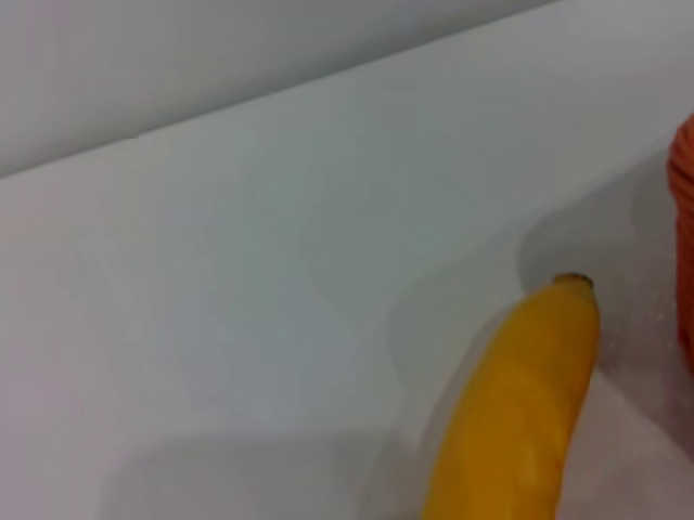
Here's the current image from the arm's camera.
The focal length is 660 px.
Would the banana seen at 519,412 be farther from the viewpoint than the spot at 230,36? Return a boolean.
False
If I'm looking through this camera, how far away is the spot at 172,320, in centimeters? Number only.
27.2
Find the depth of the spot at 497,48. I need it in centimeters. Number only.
37.5
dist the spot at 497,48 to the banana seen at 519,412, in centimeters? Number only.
23.8
